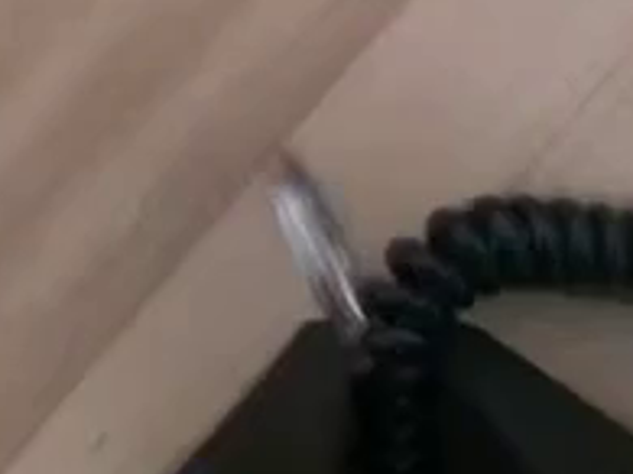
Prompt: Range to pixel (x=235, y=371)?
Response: That's 10.8 cm.

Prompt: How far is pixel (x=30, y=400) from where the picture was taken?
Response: I'd estimate 10.8 cm.

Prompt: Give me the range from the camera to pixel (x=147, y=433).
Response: About 10.8 cm from the camera.

